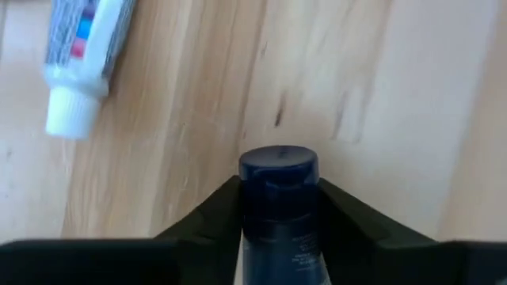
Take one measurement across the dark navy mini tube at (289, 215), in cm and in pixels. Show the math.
Physical span ~ 2.6 cm
Edges: (244, 217), (317, 214)
Apparent span = sqrt((317 - 244)**2 + (217 - 214)**2) = 73 px
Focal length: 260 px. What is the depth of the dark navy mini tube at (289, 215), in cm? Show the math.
Distance = focal length * physical span / apparent span = 260 * 2.6 / 73 = 9.3 cm
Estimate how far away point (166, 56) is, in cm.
12.0
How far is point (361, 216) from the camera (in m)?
0.07
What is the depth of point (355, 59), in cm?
11.5
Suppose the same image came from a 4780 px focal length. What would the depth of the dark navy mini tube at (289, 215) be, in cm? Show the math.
Distance = focal length * physical span / apparent span = 4780 * 2.6 / 73 = 170.2 cm
